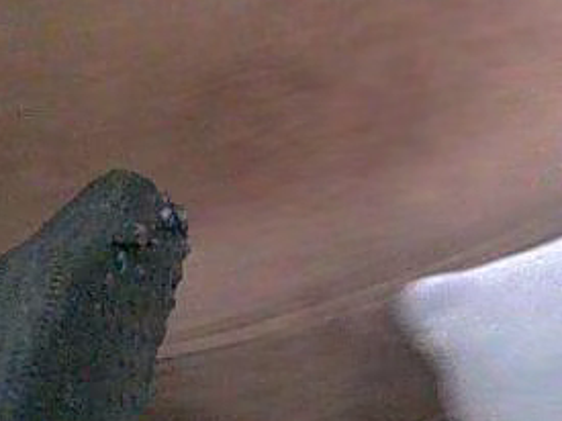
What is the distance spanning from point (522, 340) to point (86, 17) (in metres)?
0.268

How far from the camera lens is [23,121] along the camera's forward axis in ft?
1.295

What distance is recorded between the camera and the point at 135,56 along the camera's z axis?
41.2cm

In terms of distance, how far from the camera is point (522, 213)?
378mm

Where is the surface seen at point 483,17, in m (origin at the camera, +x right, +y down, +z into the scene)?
(0.104, -0.100, 0.418)

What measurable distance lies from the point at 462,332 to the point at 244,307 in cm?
9.5

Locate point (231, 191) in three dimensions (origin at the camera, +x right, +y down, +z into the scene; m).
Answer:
(-0.021, -0.009, 0.366)

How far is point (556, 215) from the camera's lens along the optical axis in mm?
385

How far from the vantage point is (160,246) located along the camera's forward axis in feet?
0.312

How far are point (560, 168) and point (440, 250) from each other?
7.4cm

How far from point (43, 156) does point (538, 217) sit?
0.226 meters

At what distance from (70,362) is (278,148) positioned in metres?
0.304

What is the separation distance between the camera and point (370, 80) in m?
0.392

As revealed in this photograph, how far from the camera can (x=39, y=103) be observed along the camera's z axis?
1.313 ft

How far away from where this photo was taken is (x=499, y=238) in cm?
37.6

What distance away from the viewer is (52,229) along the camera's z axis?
86 millimetres

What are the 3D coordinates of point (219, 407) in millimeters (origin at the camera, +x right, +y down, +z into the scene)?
(-27, 90, 395)
